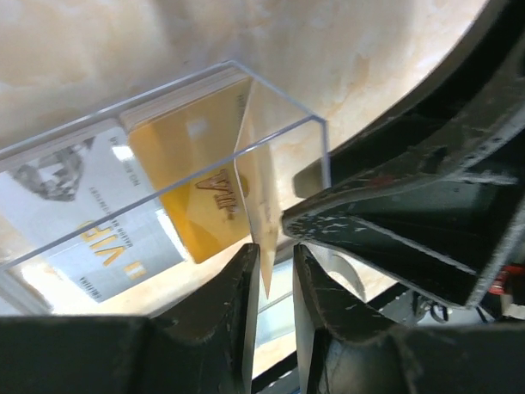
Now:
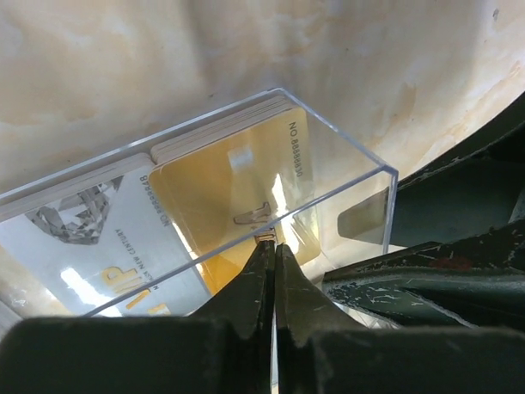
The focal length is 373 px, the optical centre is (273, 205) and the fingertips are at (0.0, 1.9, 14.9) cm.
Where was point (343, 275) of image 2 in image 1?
[298, 209]
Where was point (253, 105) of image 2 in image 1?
[209, 75]
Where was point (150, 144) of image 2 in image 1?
[118, 111]
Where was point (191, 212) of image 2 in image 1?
[157, 172]
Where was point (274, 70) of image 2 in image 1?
[241, 40]
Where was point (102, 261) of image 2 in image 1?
[79, 218]
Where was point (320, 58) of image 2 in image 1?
[281, 29]
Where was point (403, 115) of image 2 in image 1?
[359, 84]
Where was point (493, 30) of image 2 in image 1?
[435, 6]
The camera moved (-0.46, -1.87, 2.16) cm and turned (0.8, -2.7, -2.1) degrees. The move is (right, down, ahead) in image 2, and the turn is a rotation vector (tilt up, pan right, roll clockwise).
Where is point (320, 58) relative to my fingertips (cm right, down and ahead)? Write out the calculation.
In image 1: (281, 29)
Lens distortion: small
Without the rotation = (281, 29) rotated by (-0.8, 2.7, 2.1) degrees = (305, 36)
Shift in y = 36 − 58 = -22 px
Pixels from centre = 36 − 205 = -169 px
Depth = (focal length × move down − pixels from centre × move ahead) ÷ shift = (373 × (-1.87) − (-169) × 2.16) ÷ (-22) = (-697.51 − (-365.04)) ÷ (-22) = -332.47 ÷ (-22) = 15.1 cm
Right of the camera = (x − centre x) × depth ÷ focal length = (320 − 273) × 15.1 ÷ 373 = 1.9 cm
Down from the camera = (y − centre y) × depth ÷ focal length = (58 − 205) × 15.1 ÷ 373 = -6.0 cm
Offset = (right, down, depth) − fingertips = (1.9, -6.0, 15.1) − (0.0, 1.9, 14.9) = (1.9, -7.9, 0.2) cm
Between the fingers? no
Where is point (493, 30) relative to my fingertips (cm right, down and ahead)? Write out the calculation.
In image 1: (435, 6)
Lens distortion: small
Without the rotation = (435, 6) rotated by (-0.8, 2.7, 2.1) degrees = (462, 15)
Shift in x = 462 − 493 = -31 px
Pixels from centre = 462 − 273 = 189 px
Depth = (focal length × move right − pixels from centre × move ahead) ÷ shift = (373 × (-0.46) − 189 × 2.16) ÷ (-31) = (-171.58 − 408.24) ÷ (-31) = -579.82 ÷ (-31) = 18.7 cm
Right of the camera ≈ 11.2 cm
Down from the camera ≈ -8.9 cm
Offset = (right, down, depth) − fingertips = (11.2, -8.9, 18.7) − (0.0, 1.9, 14.9) = (11.2, -10.8, 3.8) cm
Between the fingers? no
